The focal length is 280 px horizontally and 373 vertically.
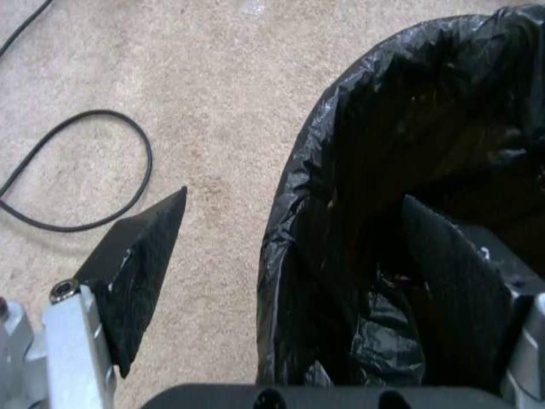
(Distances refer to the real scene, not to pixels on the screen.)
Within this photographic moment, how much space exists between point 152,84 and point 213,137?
0.14 metres

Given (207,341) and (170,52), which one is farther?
(170,52)

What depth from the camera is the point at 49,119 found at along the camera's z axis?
1.518ft

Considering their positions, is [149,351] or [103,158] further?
[103,158]

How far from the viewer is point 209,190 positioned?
42.5 cm

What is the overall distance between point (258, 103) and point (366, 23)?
0.828 feet

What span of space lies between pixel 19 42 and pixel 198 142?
15.74 inches

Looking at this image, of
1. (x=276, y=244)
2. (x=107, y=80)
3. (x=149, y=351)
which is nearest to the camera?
(x=276, y=244)

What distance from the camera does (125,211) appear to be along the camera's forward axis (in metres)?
0.40

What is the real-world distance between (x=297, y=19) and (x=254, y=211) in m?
0.31

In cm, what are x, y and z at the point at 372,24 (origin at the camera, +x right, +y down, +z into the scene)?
(19.1, -26.1, 53.3)

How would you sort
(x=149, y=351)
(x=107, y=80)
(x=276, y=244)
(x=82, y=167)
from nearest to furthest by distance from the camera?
(x=276, y=244), (x=149, y=351), (x=82, y=167), (x=107, y=80)

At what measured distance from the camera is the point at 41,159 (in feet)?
1.43

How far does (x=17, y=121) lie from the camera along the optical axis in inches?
18.23

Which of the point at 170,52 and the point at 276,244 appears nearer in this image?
the point at 276,244

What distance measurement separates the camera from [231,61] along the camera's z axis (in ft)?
1.66

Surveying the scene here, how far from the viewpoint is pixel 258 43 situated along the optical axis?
20.40 inches

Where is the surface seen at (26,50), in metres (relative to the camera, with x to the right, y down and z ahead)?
(-0.464, -0.218, 0.516)

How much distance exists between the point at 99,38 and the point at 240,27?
269 mm

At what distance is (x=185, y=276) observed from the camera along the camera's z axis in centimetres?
38.4

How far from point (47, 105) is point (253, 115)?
0.36 metres

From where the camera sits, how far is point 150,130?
18.05 inches

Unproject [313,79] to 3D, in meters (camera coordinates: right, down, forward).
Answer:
(0.070, -0.167, 0.491)
